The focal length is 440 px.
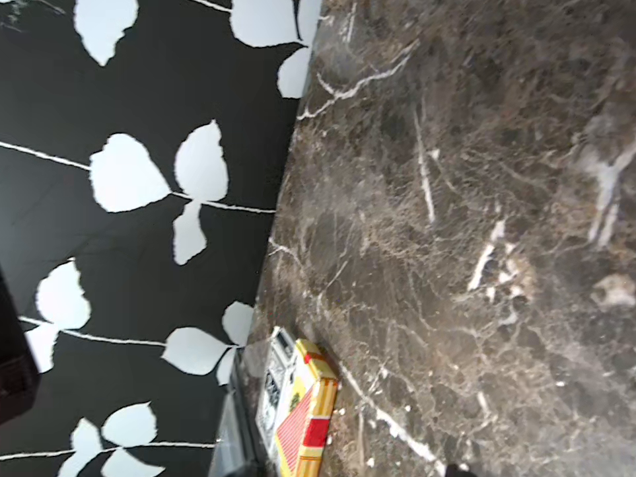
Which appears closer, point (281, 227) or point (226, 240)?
point (281, 227)

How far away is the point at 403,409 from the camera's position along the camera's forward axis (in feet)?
0.899

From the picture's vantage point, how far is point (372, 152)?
1.201 ft

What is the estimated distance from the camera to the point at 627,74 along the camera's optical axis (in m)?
0.166

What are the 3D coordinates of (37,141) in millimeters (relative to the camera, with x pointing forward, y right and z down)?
(574, -347, -113)

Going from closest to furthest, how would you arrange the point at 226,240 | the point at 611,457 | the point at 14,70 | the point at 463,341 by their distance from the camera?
the point at 611,457 < the point at 463,341 < the point at 14,70 < the point at 226,240

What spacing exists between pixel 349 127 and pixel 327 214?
0.270 ft

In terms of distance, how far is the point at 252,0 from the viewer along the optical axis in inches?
23.29

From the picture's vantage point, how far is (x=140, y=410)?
723mm

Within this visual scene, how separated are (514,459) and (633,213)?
0.356ft

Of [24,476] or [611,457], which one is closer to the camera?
[611,457]

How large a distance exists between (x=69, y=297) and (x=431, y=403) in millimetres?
568

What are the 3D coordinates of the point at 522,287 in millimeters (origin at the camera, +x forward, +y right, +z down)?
(201, 95, 21)

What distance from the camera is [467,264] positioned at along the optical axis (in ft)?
0.783

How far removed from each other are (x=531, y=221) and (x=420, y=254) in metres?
0.089

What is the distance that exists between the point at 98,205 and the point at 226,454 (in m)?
0.385

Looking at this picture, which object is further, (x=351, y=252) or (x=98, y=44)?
(x=98, y=44)

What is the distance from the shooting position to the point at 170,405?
2.413 feet

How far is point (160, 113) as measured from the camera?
603 mm

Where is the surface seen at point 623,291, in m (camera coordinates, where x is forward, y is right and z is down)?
(0.156, 0.112, 0.018)

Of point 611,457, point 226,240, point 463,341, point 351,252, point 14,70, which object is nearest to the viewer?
point 611,457

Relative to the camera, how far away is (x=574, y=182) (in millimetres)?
181

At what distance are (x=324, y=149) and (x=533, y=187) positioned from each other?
0.298m
